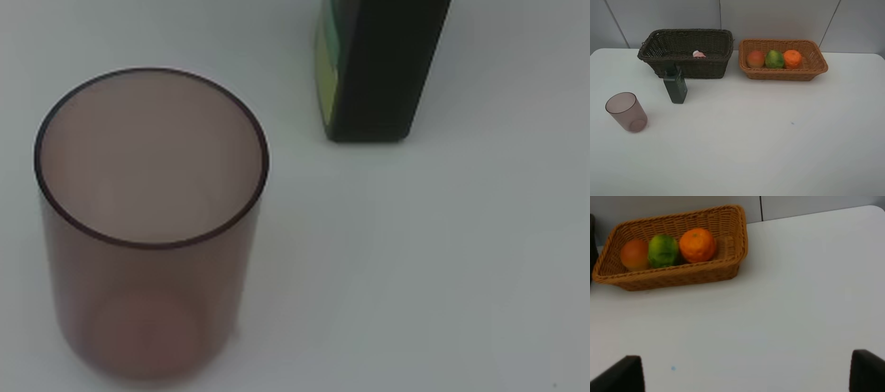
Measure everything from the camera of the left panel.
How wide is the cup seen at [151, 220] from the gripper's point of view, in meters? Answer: 0.066 m.
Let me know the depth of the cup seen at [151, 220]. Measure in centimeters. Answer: 41.1 cm.
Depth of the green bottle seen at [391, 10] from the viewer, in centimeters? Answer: 40.5 cm.
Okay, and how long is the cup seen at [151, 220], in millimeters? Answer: 109 mm.
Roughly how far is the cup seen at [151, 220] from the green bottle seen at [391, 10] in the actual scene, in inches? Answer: 4.4 in.
